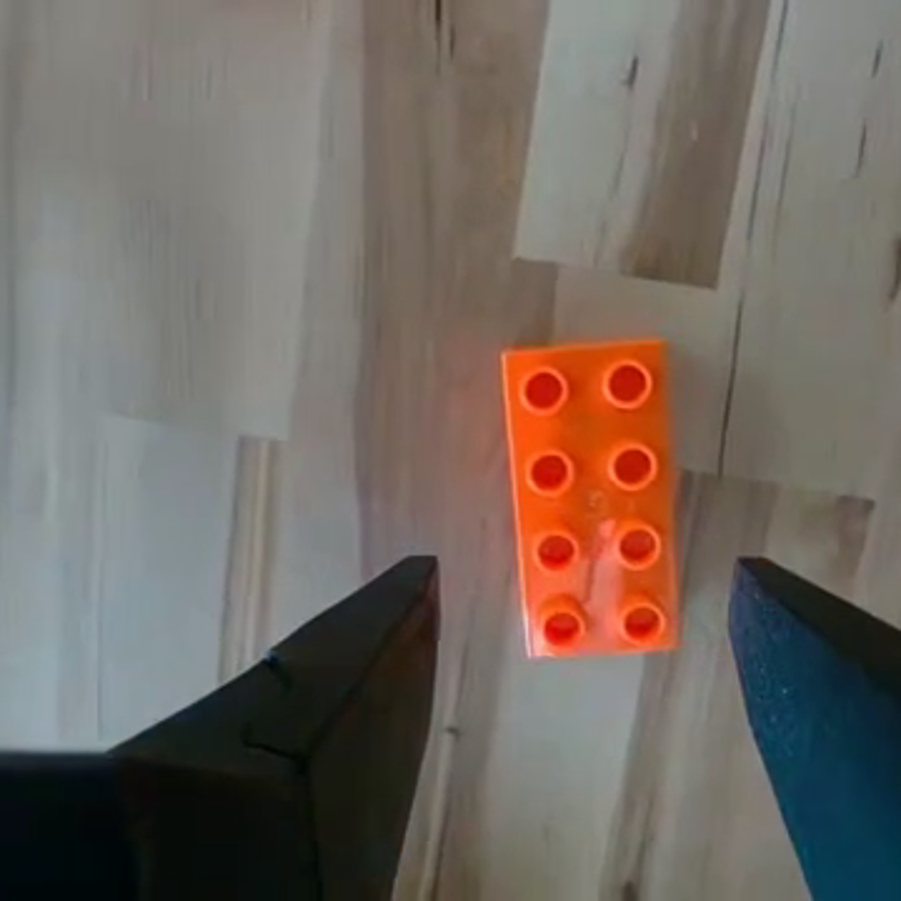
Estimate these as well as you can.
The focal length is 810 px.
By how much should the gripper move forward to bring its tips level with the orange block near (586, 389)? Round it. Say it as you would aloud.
six centimetres

